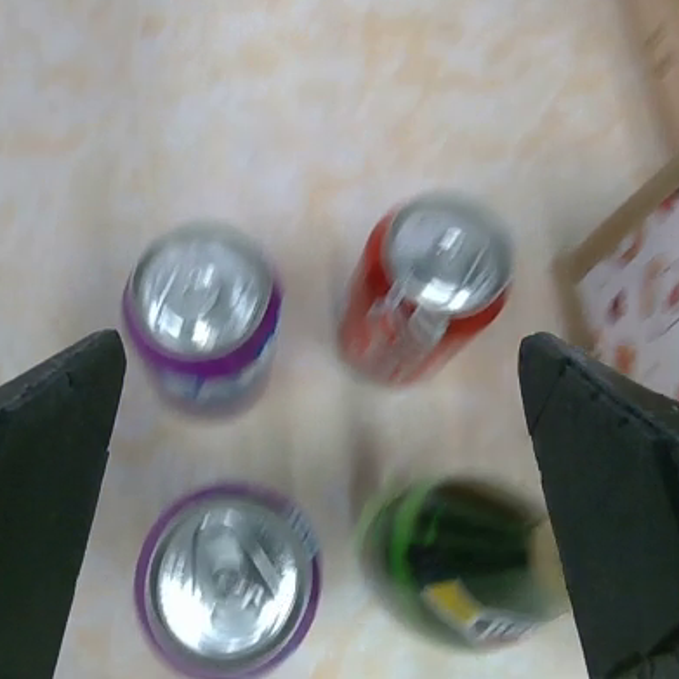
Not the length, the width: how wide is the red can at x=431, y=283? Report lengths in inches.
2.4 in.
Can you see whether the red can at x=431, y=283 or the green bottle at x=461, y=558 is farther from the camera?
The red can.
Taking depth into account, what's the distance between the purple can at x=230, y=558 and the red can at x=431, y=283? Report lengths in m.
0.127 m.
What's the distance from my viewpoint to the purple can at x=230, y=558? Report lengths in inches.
8.7 in.
